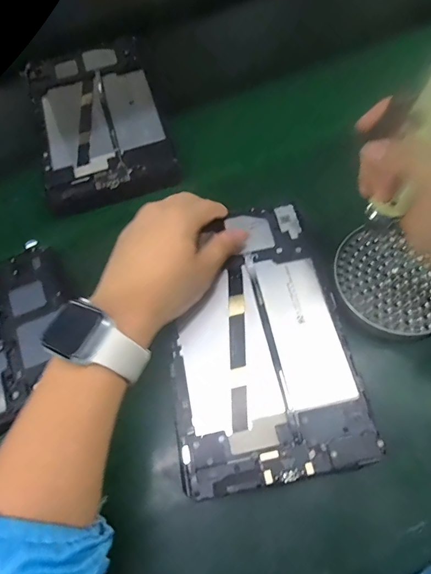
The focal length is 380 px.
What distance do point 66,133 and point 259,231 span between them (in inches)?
10.23

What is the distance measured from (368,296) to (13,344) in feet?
1.070

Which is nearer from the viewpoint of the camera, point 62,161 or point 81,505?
point 81,505

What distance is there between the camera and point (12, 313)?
1.163 feet

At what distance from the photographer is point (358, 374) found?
31.9 centimetres

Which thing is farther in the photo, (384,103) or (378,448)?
(378,448)

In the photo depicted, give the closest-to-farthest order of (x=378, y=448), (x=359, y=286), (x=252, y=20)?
1. (x=378, y=448)
2. (x=359, y=286)
3. (x=252, y=20)

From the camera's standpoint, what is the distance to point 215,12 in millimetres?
638

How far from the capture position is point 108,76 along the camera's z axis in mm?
480

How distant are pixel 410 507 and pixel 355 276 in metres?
0.194

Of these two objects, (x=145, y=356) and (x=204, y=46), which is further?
(x=204, y=46)

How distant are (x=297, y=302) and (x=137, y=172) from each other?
0.222 meters

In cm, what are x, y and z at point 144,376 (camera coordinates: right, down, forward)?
(-6.3, 8.0, 34.1)

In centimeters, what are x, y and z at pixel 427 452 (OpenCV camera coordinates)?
(16.8, 13.2, 30.4)

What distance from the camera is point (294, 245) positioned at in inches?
14.35

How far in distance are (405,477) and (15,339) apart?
34.8 centimetres

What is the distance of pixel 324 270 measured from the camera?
0.361 metres

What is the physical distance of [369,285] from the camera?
362mm

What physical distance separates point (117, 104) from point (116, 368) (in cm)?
34.8

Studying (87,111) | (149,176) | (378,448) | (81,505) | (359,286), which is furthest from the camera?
(87,111)

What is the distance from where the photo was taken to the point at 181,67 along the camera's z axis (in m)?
0.691

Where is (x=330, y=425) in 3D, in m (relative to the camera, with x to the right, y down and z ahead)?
(0.089, 0.108, 0.299)

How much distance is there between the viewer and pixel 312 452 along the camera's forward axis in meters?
0.292
